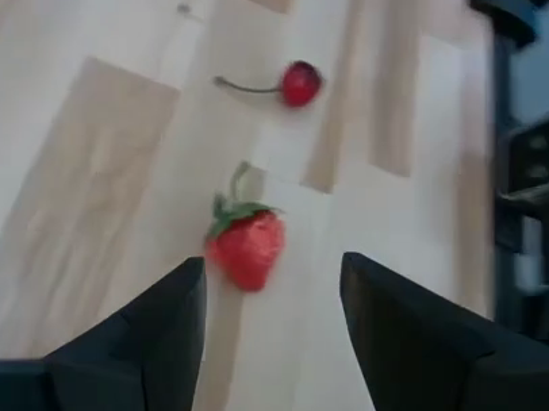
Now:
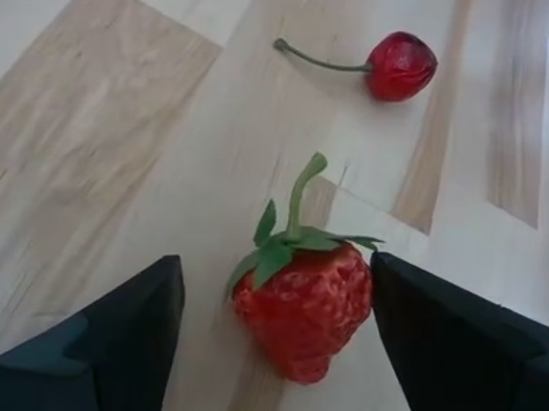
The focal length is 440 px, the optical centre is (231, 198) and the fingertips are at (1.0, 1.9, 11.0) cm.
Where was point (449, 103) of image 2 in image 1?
[343, 96]
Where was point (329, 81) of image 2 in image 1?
[254, 100]
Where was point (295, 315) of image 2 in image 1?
[238, 255]
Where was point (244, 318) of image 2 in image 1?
[213, 260]
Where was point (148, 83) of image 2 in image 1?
[136, 123]
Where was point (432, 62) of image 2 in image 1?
[319, 79]
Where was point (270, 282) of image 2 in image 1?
[223, 238]
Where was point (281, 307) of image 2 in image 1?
[231, 251]
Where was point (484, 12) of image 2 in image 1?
[371, 19]
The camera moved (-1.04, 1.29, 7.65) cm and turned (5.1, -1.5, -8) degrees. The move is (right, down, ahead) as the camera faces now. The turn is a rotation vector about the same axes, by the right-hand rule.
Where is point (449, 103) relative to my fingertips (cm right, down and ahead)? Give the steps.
In image 1: (343, 96)
Lens distortion: small
With the camera's turn undone = (343, 96) rotated by (-5.1, 1.5, 8) degrees = (364, 153)
Parallax in x = 364 - 449 = -85 px
Pixels from centre = 364 - 231 = 133 px
Depth = (focal length * move right - pixels from centre * move ahead) / parallax = (440 * (-1.04) - 133 * 7.65) / (-85) = (-457.6 - 1017.45) / (-85) = -1475.05 / (-85) = 17.4 cm
Right of the camera = (x - centre x) * depth / focal length = (449 - 231) * 17.4 / 440 = 8.6 cm
Down from the camera = (y - centre y) * depth / focal length = (103 - 198) * 17.4 / 440 = -3.8 cm
From the fingertips = (right, down, depth) - fingertips = (8.6, -3.8, 17.4) - (1.0, 1.9, 11.0) = (7.6, -5.7, 6.4) cm
Between the fingers? no
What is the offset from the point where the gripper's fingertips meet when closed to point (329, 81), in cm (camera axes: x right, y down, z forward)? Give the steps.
In image 1: (254, 100)
Lens distortion: small
With the camera's turn undone = (254, 100) rotated by (-5.1, 1.5, 8) degrees = (276, 145)
Parallax in y = 145 - 81 = 64 px
Pixels from centre = 145 - 198 = -53 px
Depth = (focal length * move down - pixels from centre * move ahead) / parallax = (440 * 1.29 - (-53) * 7.65) / 64 = (567.6 - (-405.45)) / 64 = 973.05 / 64 = 15.2 cm
Right of the camera = (x - centre x) * depth / focal length = (329 - 231) * 15.2 / 440 = 3.4 cm
Down from the camera = (y - centre y) * depth / focal length = (81 - 198) * 15.2 / 440 = -4.0 cm
From the fingertips = (right, down, depth) - fingertips = (3.4, -4.0, 15.2) - (1.0, 1.9, 11.0) = (2.4, -5.9, 4.2) cm
Between the fingers? no
